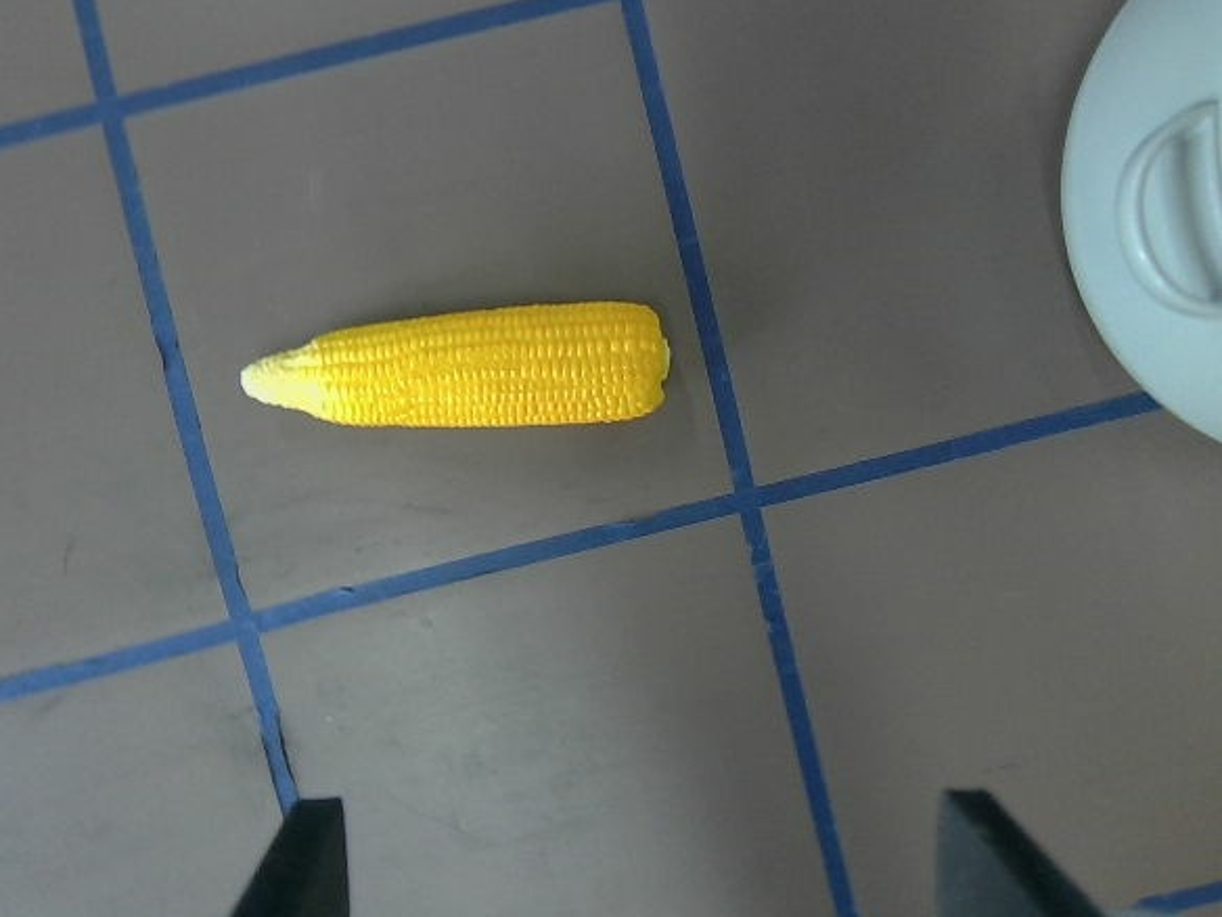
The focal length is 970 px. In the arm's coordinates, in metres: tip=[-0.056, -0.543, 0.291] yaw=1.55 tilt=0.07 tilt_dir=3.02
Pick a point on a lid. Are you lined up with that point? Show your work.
Lid: at (1145, 128)
Where the gripper would land: (581, 567)
Gap right in the picture ≈ 0.204 m
Gap up in the picture ≈ 0.173 m
Picture right, in the arm's axes = (cos(yaw), sin(yaw)) = (cos(1.55), sin(1.55)) = (0.021, 1.000)
Picture up, in the arm's axes = (-sin(yaw), cos(yaw)) = (-1.000, 0.021)
Move = gap right × picture right + gap up × picture up = 0.204 × (0.021, 1.000) + 0.173 × (-1.000, 0.021) = (-0.169, 0.208) m
Goal = tip + move = (-0.056, -0.543) + (-0.169, 0.208) = (-0.225, -0.335) m
Distance to move = √((-0.169)² + 0.208²) = 0.268 m
Lined up (within 0.02 m)? 0.268 ≥ 0.02, so no
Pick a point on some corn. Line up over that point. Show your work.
Corn: at (540, 365)
Where the gripper would land: (581, 567)
Gap right in the picture ≈ -0.018 m
Gap up in the picture ≈ 0.091 m
Picture right, in the arm's axes = (cos(yaw), sin(yaw)) = (cos(1.55), sin(1.55)) = (0.021, 1.000)
Picture up, in the arm's axes = (-sin(yaw), cos(yaw)) = (-1.000, 0.021)
Move = gap right × picture right + gap up × picture up = -0.018 × (0.021, 1.000) + 0.091 × (-1.000, 0.021) = (-0.091, -0.016) m
Goal = tip + move = (-0.056, -0.543) + (-0.091, -0.016) = (-0.147, -0.559) m
Distance to move = √((-0.091)² + (-0.016)²) = 0.092 m
Lined up before the move (within 0.02 m)? 0.092 ≥ 0.02, so no
